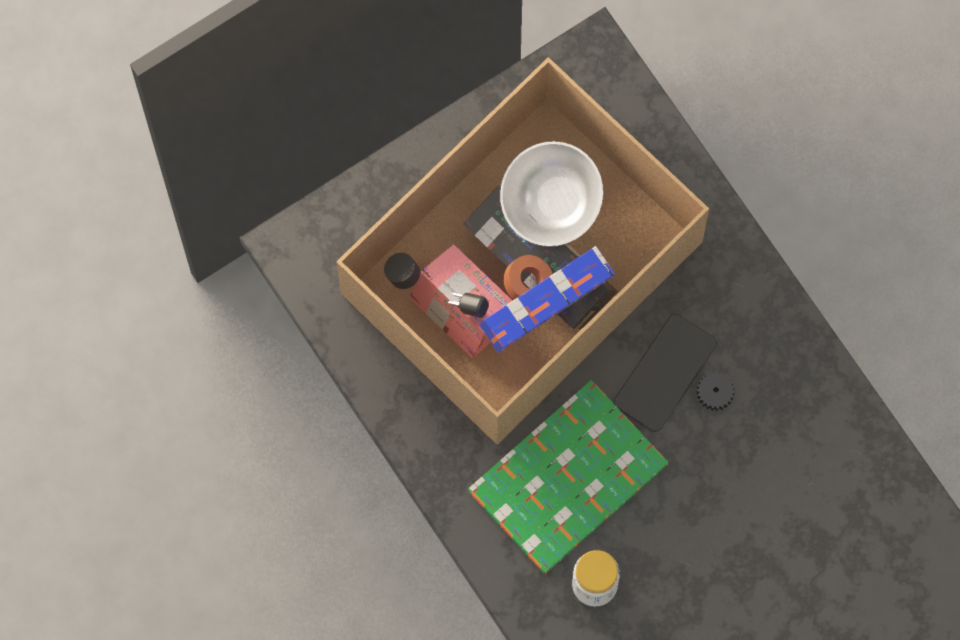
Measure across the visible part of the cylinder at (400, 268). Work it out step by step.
Real size ≈ 5.0 cm
Edge pixels: (389, 257), (415, 283)
Apparent size = √((415 − 389)² + (283 − 257)²) = 37 px
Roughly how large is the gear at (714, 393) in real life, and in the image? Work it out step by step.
Real size ≈ 5.1 cm
Edge pixels: (707, 408), (723, 375)
Apparent size = √((723 − 707)² + (408 − 375)²) = 37 px
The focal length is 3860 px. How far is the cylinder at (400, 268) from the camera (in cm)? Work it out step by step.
Distance = focal length × real size / apparent size = 3860 × 5.0 / 37 = 521.6 cm
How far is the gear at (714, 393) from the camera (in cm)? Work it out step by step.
Distance = focal length × real size / apparent size = 3860 × 5.1 / 37 = 532.1 cm
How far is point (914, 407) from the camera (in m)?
6.17
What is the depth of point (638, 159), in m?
5.20
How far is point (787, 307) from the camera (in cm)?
526.6
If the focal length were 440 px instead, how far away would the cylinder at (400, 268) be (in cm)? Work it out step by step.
Distance = focal length × real size / apparent size = 440 × 5.0 / 37 = 59.5 cm
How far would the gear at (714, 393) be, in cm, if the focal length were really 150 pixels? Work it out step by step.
Distance = focal length × real size / apparent size = 150 × 5.1 / 37 = 20.7 cm
